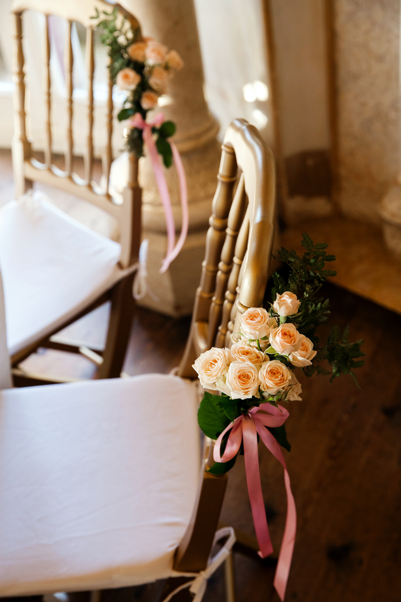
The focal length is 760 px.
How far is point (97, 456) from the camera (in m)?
0.99
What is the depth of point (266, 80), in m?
1.62
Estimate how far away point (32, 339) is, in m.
1.15
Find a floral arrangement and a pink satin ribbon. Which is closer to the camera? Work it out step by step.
Floral arrangement: pixel (274, 350), depth ~ 74.6 cm
Pink satin ribbon: pixel (163, 187), depth ~ 122.3 cm
Comparison: 74.6 < 122.3
Closer: floral arrangement
